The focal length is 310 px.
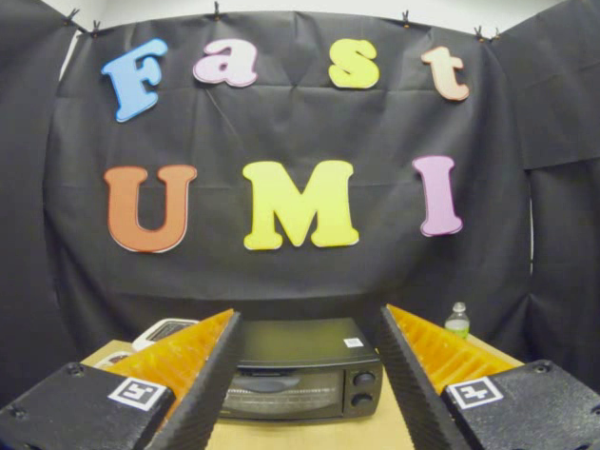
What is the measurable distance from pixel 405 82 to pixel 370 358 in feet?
3.835

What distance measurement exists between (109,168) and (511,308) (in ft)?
5.226

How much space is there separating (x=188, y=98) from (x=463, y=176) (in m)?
1.062

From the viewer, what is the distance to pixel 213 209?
947 mm

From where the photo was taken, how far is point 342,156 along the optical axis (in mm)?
1032

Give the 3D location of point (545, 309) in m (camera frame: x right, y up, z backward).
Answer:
(0.926, -0.402, -0.876)

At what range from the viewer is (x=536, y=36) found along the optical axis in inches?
31.80

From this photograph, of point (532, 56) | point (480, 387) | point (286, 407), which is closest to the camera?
point (480, 387)

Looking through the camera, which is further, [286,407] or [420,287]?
[420,287]

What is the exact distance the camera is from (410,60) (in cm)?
113.4

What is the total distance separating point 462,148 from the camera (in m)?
1.031

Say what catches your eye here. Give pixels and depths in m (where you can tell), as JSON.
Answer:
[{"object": "black toaster oven", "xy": [302, 377], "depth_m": 0.447}, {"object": "small clear bottle", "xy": [456, 319]}]

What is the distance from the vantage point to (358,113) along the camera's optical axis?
3.488 feet

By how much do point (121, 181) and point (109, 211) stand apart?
4.86 inches

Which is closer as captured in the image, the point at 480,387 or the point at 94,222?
the point at 480,387

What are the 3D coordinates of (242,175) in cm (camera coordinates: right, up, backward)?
(-18.5, 18.1, -98.3)

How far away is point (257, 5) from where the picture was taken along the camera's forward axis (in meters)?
1.142

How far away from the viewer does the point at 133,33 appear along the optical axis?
1021 mm
